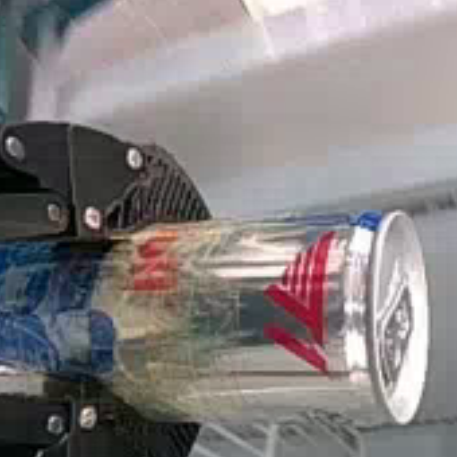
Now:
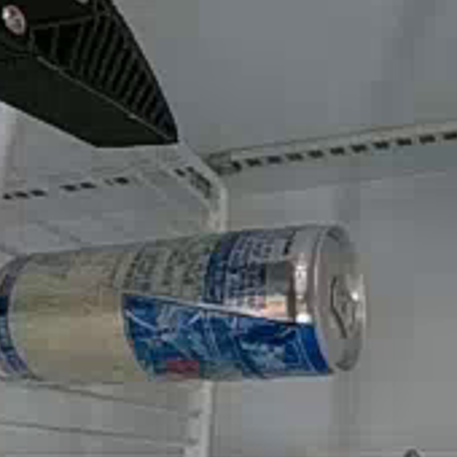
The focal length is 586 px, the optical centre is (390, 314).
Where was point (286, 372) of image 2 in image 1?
out of view
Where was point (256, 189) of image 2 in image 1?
[384, 439]
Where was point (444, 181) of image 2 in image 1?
out of view
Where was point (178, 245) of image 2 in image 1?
out of view
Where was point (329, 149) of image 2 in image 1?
[440, 418]
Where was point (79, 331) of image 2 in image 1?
out of view
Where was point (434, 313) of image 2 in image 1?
out of view
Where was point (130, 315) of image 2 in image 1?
out of view
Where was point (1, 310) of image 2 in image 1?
out of view
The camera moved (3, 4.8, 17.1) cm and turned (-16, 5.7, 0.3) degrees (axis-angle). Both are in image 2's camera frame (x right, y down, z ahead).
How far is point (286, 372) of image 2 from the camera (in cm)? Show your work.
In image 1: out of view, so can't triangulate
Depth by eye: about 19.4 cm
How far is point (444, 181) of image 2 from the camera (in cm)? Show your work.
In image 1: out of view, so can't triangulate
Depth by eye: about 37.9 cm
